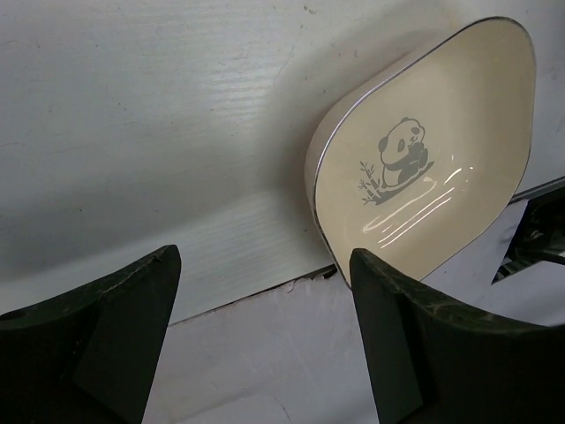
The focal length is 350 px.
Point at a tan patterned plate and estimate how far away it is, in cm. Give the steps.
Pixel: (417, 161)
Edge pixels: (319, 230), (533, 87)
Size in the image = sqrt((533 - 319)^2 + (230 - 87)^2) = 257 px
Physical size: about 15.7 cm
Depth = focal length * physical size / size in the image = 350 * 15.7 / 257 = 21.4 cm
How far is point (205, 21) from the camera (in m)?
0.138
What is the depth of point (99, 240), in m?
0.162
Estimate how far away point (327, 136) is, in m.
0.163
